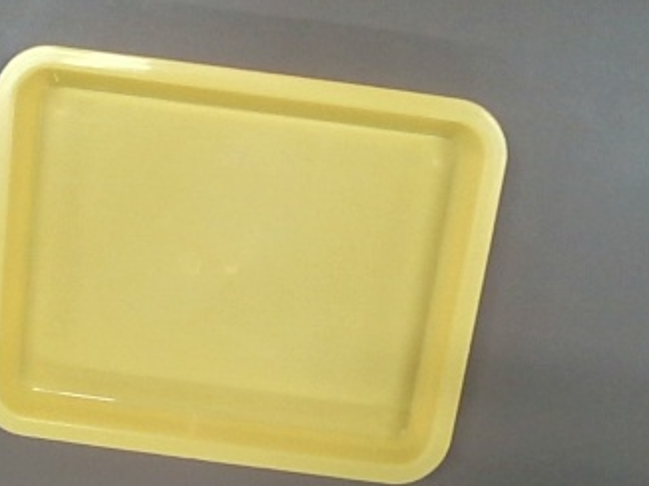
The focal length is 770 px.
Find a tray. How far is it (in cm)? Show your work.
Location: (235, 257)
Edge pixels: (206, 458), (257, 73)
Size in the image = √((257 − 206)² + (458 − 73)²) = 388 px
Physical size ≈ 26.7 cm
Depth = focal length × physical size / size in the image = 770 × 26.7 / 388 = 53.0 cm
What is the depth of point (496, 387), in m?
0.554
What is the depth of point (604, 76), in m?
0.508
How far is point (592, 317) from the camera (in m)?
0.541
